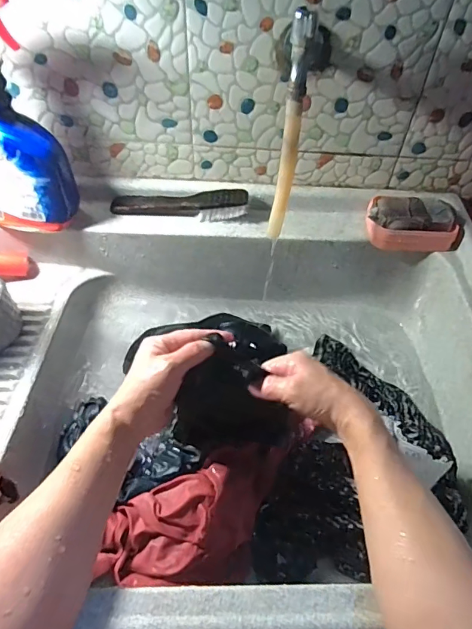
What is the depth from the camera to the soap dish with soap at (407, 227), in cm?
63.7
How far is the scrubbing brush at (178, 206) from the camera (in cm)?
63.5
